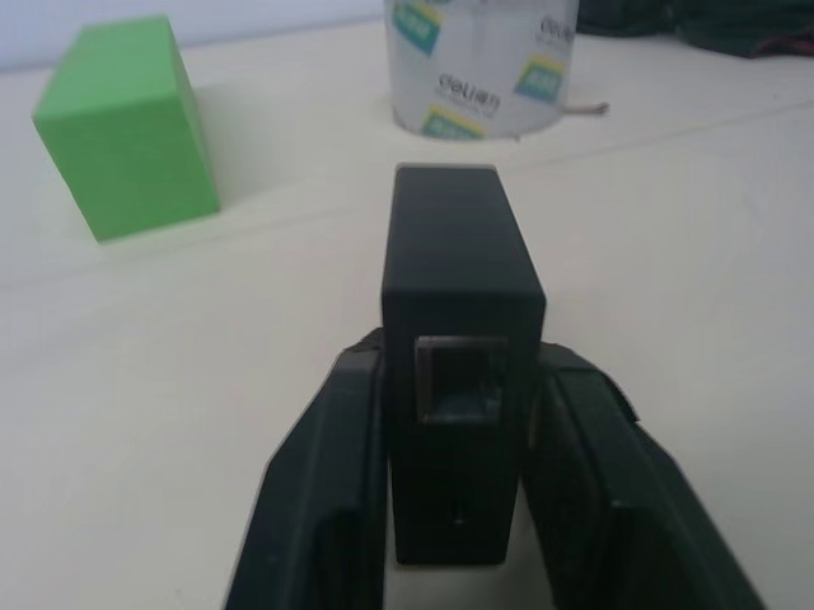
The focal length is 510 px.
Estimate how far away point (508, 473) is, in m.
0.078
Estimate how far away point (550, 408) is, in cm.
7.1
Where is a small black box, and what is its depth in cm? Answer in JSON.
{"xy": [462, 292], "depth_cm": 6.7}
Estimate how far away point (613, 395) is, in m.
0.070
